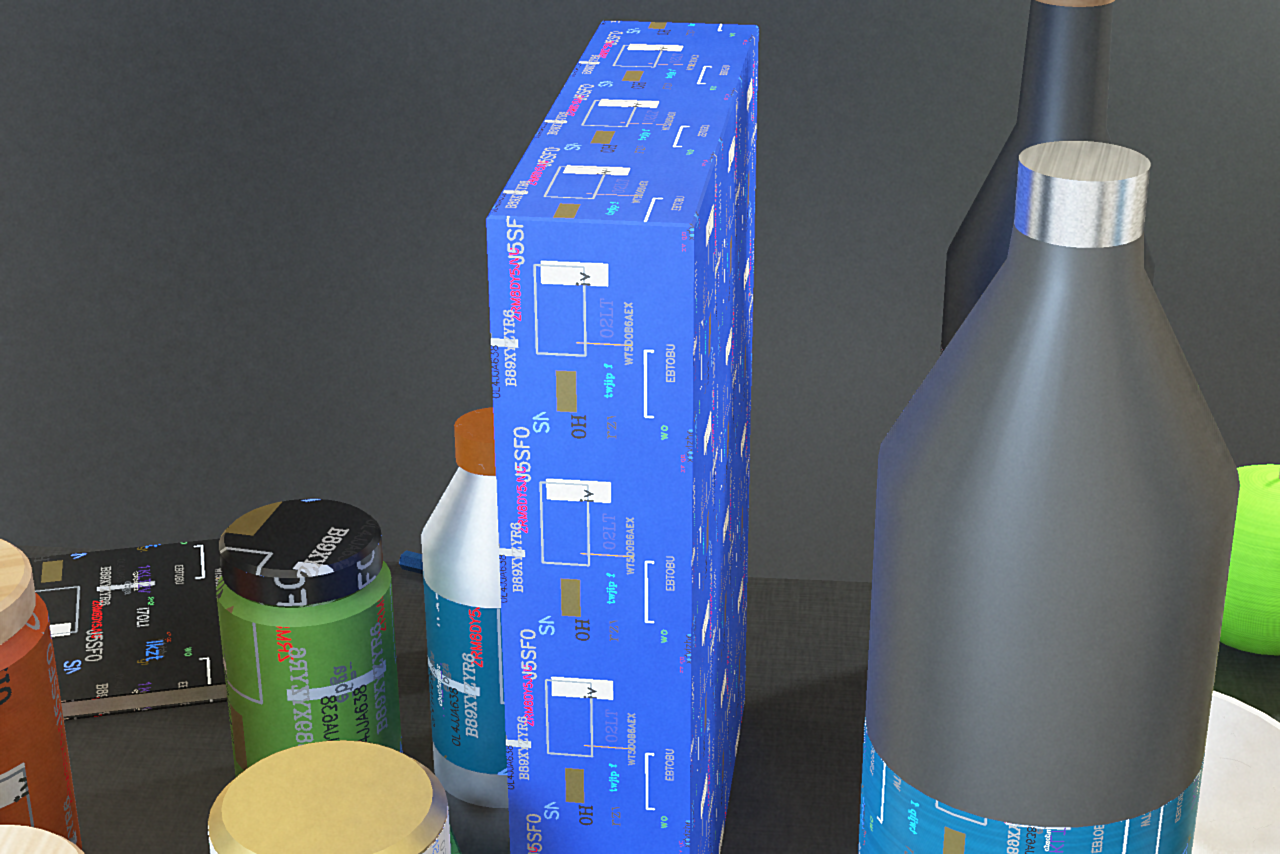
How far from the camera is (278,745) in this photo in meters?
0.748

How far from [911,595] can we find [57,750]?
1.126 ft

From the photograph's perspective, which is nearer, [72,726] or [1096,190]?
[1096,190]

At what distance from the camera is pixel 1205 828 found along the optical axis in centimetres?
76.0

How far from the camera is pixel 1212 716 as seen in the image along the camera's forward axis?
77.6 cm

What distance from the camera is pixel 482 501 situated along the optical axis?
2.437 ft

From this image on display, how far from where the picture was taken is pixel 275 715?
743mm

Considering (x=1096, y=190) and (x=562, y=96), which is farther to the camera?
(x=562, y=96)

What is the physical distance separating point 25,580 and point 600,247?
10.18 inches

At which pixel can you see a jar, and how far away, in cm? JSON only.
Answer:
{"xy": [307, 629], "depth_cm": 72.7}

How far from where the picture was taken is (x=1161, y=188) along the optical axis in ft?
3.834

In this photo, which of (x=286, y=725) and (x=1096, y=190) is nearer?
(x=1096, y=190)

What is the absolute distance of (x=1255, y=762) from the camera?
2.496 ft

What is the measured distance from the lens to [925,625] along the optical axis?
509mm

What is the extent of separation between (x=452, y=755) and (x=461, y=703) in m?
0.026

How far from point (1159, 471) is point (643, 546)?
0.160 m

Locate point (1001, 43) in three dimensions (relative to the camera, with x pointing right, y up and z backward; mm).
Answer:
(196, 208, -1142)

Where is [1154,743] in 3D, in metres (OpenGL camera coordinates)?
(0.125, -0.077, -0.511)
